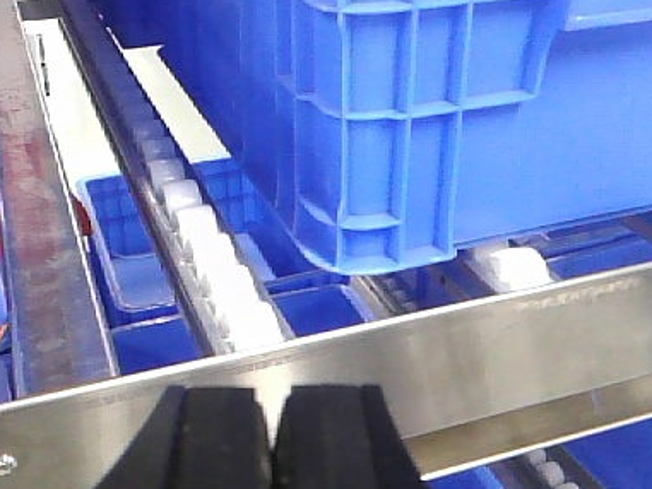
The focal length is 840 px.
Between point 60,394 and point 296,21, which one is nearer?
point 60,394

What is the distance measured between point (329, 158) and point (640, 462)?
665 mm

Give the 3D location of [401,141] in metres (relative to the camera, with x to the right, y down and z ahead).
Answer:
(0.034, -0.047, 0.382)

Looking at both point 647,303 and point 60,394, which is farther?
point 647,303

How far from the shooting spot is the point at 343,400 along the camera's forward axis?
109 millimetres

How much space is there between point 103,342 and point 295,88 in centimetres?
14.9

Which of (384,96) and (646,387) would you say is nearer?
(384,96)

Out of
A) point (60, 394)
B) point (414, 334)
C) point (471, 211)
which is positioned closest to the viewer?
point (60, 394)

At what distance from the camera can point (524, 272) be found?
430 mm

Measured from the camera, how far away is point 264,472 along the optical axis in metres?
0.097

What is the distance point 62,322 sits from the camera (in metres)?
0.353

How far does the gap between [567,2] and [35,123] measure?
1.066 ft

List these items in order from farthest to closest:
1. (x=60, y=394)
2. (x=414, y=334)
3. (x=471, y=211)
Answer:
(x=471, y=211), (x=414, y=334), (x=60, y=394)

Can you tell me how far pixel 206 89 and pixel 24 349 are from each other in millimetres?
279

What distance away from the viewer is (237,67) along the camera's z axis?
0.489 m

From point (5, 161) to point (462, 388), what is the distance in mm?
283

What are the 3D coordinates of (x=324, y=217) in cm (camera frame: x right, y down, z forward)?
(-0.1, -1.3, 40.1)

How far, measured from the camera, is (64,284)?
1.234ft

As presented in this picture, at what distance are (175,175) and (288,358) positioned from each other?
20.5 centimetres

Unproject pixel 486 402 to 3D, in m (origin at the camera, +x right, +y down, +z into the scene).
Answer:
(0.074, 0.073, 0.402)

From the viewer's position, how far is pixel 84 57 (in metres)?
0.717

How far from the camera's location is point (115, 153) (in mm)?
578

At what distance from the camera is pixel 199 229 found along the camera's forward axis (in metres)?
0.453
